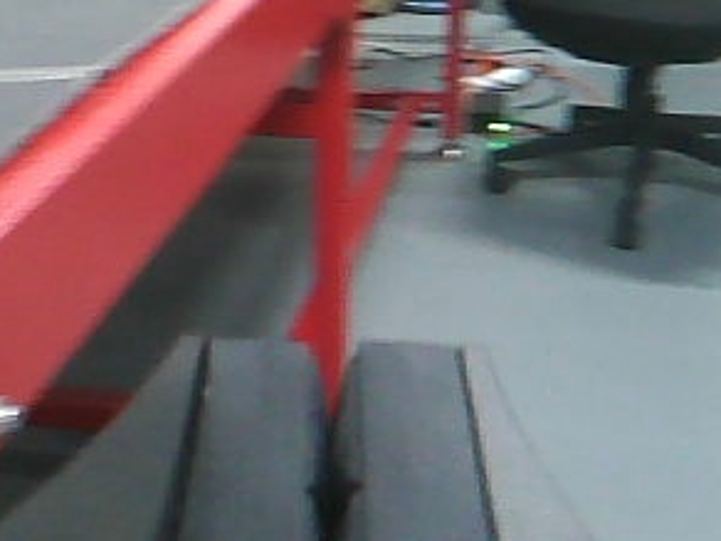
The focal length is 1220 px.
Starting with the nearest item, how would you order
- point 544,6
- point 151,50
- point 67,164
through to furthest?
point 67,164 → point 151,50 → point 544,6

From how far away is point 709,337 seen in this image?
83.67 inches

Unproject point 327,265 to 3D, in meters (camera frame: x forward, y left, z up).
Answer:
(1.462, 0.039, 0.006)

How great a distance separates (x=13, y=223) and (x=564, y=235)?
6.776 feet

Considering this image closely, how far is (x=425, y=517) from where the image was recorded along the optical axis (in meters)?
0.096

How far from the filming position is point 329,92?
1350 mm

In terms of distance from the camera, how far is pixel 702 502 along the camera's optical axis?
1706 millimetres

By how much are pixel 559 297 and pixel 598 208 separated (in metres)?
0.438

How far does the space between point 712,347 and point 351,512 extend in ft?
6.839

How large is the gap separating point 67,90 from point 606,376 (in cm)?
145.2

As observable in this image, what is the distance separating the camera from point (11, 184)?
565mm

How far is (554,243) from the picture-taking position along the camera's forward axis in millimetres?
2477

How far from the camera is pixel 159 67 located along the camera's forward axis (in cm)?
74.8

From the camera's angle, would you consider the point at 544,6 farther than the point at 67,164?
Yes

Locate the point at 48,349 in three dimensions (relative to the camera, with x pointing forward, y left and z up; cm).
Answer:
(57.4, 14.4, -3.6)

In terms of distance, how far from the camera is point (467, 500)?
98 mm

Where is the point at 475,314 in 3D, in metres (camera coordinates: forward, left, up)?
(2.203, -0.200, -0.076)

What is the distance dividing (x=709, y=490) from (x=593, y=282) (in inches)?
25.23

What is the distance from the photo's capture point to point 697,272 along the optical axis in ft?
7.728

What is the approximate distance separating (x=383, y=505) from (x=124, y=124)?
0.585m

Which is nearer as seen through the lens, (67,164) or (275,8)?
(67,164)

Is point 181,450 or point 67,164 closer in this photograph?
point 181,450

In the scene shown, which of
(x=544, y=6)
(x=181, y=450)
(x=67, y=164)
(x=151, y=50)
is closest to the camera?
(x=181, y=450)
